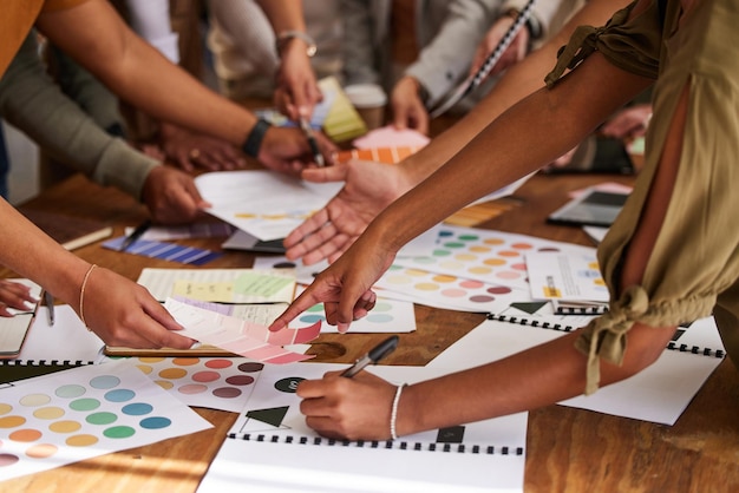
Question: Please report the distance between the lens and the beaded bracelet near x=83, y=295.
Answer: The camera is 1.68 m from the beaded bracelet near x=83, y=295.

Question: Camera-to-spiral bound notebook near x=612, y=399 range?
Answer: I'd say 1.65 m.

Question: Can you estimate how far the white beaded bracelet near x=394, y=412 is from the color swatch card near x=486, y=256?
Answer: They're about 0.59 m apart.

